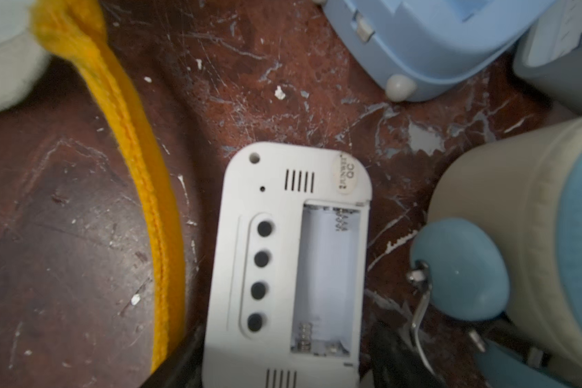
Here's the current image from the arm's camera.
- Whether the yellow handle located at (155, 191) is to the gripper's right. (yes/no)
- No.
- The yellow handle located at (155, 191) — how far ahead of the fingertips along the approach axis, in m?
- 0.01 meters.
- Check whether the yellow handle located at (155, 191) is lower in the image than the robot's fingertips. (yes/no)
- No.
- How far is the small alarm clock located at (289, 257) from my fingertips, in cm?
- 3 centimeters.
